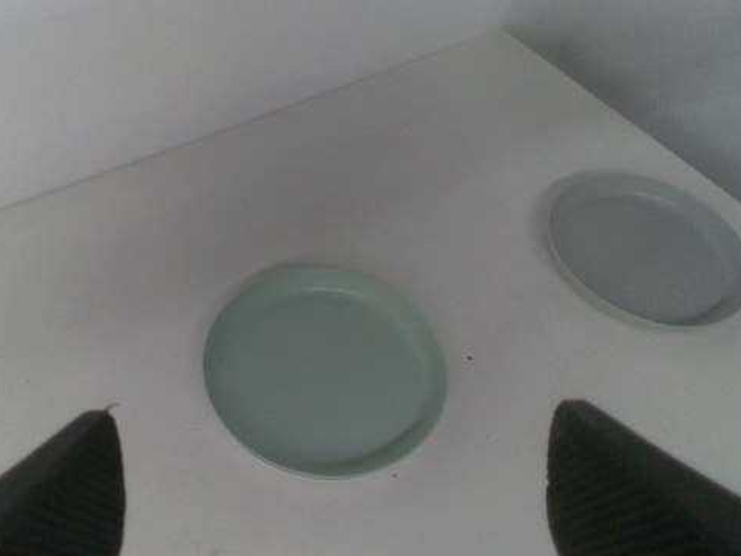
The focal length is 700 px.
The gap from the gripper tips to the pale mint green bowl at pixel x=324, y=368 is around 0.423 meters.
